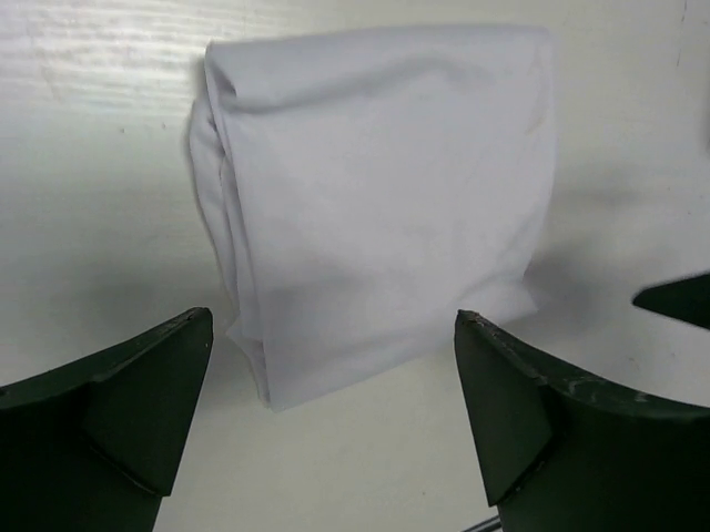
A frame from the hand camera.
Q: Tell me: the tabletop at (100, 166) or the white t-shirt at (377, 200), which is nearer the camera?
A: the tabletop
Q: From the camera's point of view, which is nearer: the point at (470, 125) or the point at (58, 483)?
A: the point at (58, 483)
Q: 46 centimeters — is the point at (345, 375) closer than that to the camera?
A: yes
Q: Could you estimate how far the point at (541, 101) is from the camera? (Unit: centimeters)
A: 31.0 centimeters
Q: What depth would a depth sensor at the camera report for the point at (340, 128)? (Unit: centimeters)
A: 25.1 centimeters
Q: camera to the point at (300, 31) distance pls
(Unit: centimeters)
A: 22.6 centimeters
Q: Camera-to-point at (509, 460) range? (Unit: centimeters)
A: 9.8 centimeters
